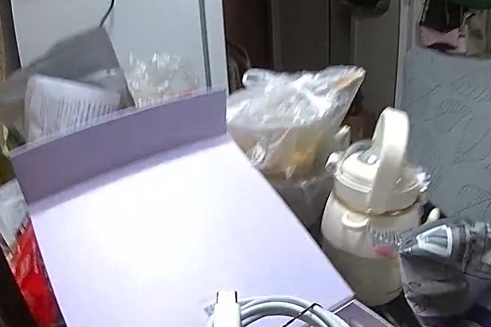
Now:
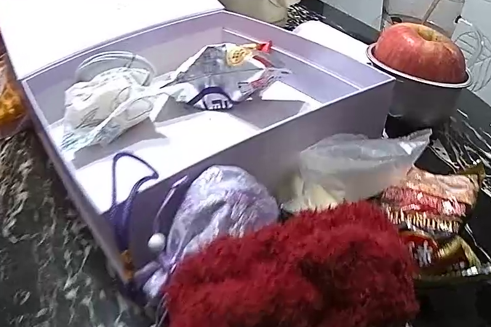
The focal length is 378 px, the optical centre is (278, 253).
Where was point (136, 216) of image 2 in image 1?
out of view
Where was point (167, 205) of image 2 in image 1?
out of view
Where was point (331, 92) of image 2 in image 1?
out of view
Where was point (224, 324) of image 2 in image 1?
out of view
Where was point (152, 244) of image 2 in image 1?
out of view
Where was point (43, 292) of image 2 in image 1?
out of view
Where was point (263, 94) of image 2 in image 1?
out of view
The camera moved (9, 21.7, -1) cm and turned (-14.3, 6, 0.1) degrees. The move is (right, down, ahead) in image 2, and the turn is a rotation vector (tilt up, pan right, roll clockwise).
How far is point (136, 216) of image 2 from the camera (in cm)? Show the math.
Match in image 1: out of view, so can't triangulate
Depth ≈ 16.3 cm
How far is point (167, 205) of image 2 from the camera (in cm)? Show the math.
Match in image 1: out of view, so can't triangulate
Depth ≈ 17.0 cm
